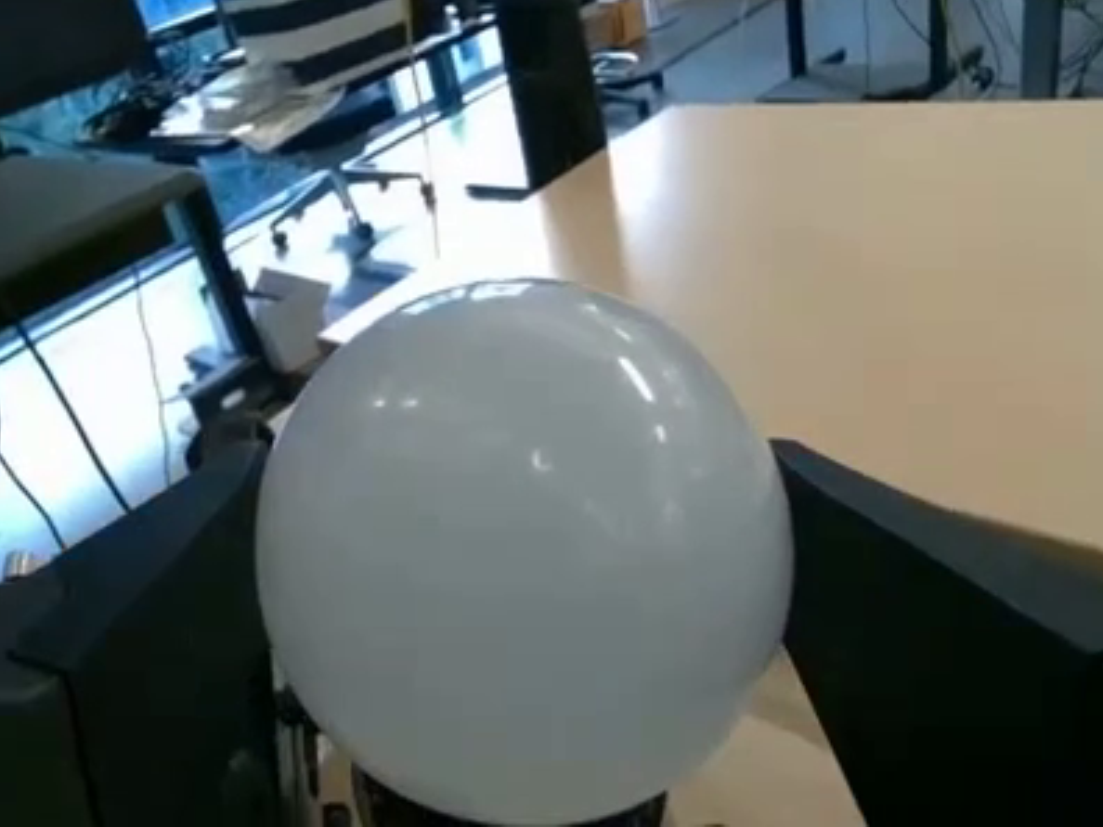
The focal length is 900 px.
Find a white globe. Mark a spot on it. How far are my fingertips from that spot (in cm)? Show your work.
Where the fingertips would meet: at (522, 480), depth: about 10.9 cm
White globe: at (525, 519), depth: about 8.2 cm
Ahead = object depth - fingertip depth = 8.2 - 10.9 = -2.7 cm
Right of the fingertips: about -0.2 cm
Down from the fingertips: about -0.1 cm
Total distance = sqrt(ahead^2 + right^2 + down^2) = sqrt((-2.7)^2 + (-0.2)^2 + (-0.1)^2) = 2.7 cm
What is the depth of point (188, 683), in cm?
7.8
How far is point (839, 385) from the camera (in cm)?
61.3
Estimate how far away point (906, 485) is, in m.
0.522
